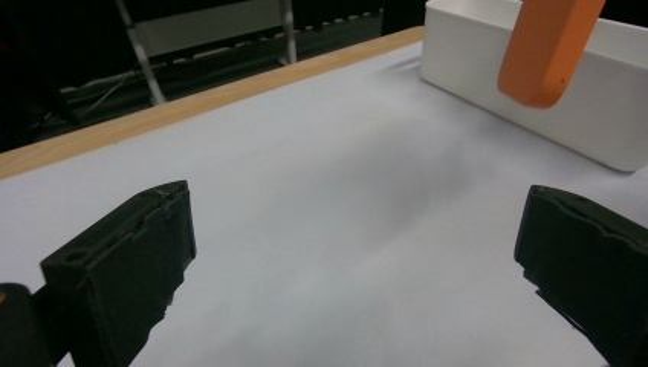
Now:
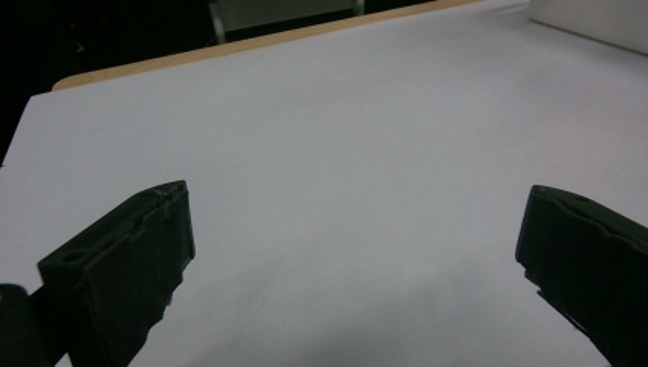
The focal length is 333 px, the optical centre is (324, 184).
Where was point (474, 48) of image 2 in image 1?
[369, 120]
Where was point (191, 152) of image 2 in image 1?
hidden
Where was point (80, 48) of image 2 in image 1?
out of view
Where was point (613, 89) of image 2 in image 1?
[485, 170]
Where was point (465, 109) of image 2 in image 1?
[350, 208]
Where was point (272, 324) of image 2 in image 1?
out of view
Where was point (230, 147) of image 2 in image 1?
hidden
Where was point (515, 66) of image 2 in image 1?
[404, 144]
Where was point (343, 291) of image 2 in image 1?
out of view
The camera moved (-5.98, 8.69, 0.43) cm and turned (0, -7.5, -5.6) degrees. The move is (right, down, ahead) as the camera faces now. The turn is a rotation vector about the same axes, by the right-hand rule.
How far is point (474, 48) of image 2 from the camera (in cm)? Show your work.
Match in image 1: (369, 120)
Lens distortion: small
Without the rotation = (369, 120) rotated by (0, 7.5, 5.6) degrees = (421, 125)
Disparity in y = 125 - 48 = 77 px
Pixels from centre = 125 - 184 = -59 px
Depth = (focal length · move down - pixels from centre · move ahead) / disparity = (333 · 8.69 - (-59) · 0.43) / 77 = (2893.77 - (-25.37)) / 77 = 2919.14 / 77 = 37.9 cm
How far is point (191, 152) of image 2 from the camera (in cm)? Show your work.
Match in image 1: hidden, so can't triangulate
Depth by eye ≈ 24.9 cm
